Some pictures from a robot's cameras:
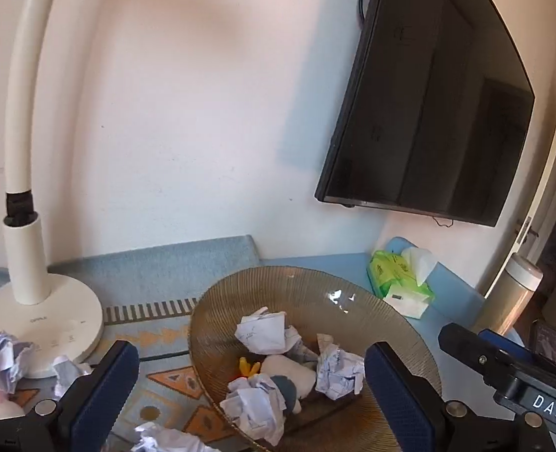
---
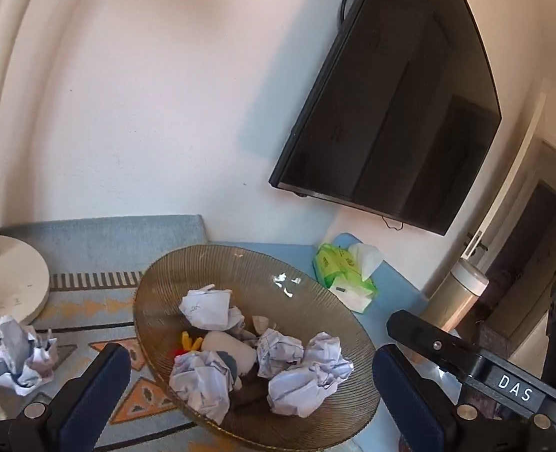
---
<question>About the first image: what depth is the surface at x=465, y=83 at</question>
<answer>47.3 cm.</answer>
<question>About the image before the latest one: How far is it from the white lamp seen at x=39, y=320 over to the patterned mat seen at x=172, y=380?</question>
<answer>16.1 cm.</answer>
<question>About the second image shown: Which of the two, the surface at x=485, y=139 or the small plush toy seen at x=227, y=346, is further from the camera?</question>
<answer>The surface at x=485, y=139.</answer>
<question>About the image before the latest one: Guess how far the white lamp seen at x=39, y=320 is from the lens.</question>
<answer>24.3 cm.</answer>
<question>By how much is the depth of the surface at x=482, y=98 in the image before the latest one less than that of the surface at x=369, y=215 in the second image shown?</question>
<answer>30.0 cm.</answer>
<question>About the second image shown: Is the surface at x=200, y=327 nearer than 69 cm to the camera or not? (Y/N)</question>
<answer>Y.</answer>
